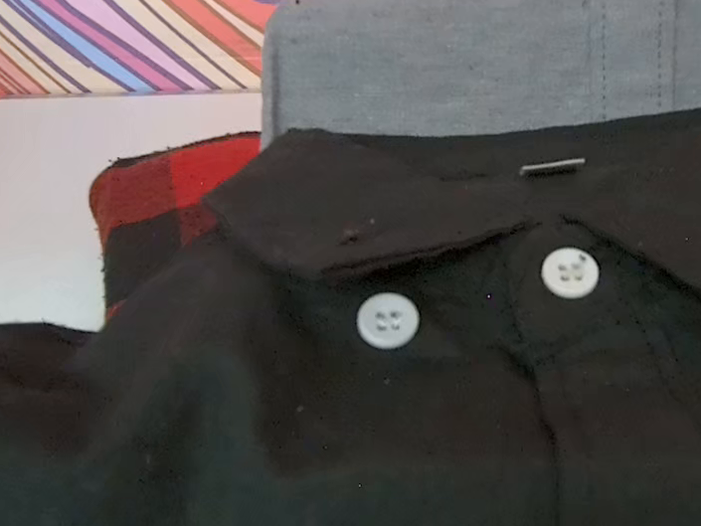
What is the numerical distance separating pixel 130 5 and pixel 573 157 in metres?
0.357

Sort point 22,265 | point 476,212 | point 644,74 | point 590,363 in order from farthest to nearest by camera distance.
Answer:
1. point 22,265
2. point 644,74
3. point 476,212
4. point 590,363

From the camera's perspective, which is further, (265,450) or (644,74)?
(644,74)

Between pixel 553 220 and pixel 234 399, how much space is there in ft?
0.246

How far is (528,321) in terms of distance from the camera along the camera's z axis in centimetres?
13.2

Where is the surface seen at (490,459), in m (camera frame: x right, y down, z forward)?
(0.023, 0.030, 0.109)

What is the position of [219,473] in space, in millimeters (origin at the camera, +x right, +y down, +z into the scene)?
(-18, 31, 117)

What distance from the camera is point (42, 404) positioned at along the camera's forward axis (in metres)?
0.131

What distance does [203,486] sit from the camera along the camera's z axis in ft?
0.384

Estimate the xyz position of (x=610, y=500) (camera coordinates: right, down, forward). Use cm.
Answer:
(4.0, 3.5, 9.9)

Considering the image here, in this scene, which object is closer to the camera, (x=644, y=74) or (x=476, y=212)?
(x=476, y=212)

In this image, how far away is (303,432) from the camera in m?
0.123

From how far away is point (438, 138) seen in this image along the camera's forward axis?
0.743ft

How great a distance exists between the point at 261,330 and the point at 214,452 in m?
0.026

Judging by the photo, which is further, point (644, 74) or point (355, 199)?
point (644, 74)

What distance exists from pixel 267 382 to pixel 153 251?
0.163m

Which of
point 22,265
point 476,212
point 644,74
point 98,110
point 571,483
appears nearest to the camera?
point 571,483

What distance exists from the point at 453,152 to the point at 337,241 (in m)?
0.074

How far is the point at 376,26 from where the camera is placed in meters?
0.236

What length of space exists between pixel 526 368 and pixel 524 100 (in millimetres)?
121

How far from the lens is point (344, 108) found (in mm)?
241

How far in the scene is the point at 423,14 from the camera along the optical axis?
0.756 ft

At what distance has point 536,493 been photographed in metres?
0.104
